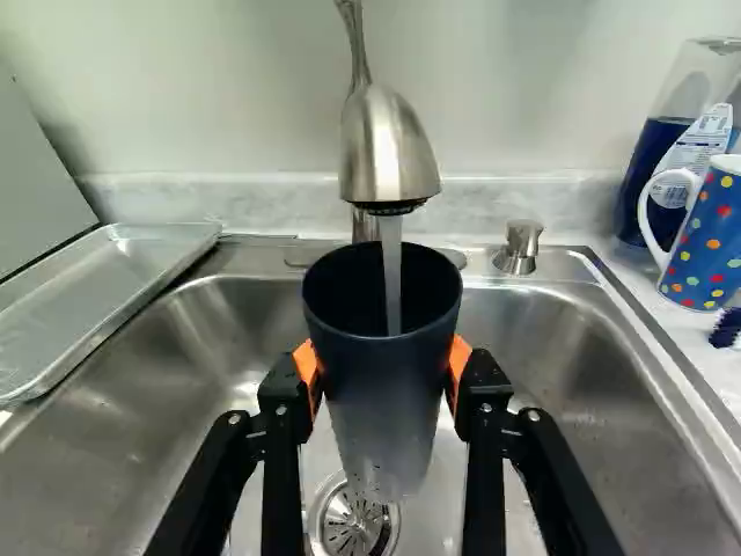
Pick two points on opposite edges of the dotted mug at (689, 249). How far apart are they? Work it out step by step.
Real size ≈ 14.8 cm
Opposite edges: (689, 170), (689, 308)
Size in the image = 308 - 170 = 138 px
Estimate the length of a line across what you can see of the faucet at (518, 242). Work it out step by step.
Real size ≈ 7.1 cm
Opposite edges: (512, 273), (523, 218)
Size in the image = √((523 - 512)² + (273 - 218)²) = 56 px
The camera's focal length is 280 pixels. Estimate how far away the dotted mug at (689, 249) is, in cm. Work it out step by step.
Depth = focal length · real size / size in the image = 280 · 14.8 / 138 = 30.0 cm
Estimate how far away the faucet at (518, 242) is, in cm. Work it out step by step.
Depth = focal length · real size / size in the image = 280 · 7.1 / 56 = 35.5 cm
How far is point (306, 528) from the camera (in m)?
0.342
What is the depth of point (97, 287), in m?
0.383
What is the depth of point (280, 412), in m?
0.120
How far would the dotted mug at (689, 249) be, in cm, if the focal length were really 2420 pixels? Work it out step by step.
Depth = focal length · real size / size in the image = 2420 · 14.8 / 138 = 259.5 cm
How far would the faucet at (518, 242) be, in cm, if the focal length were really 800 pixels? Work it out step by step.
Depth = focal length · real size / size in the image = 800 · 7.1 / 56 = 101.4 cm
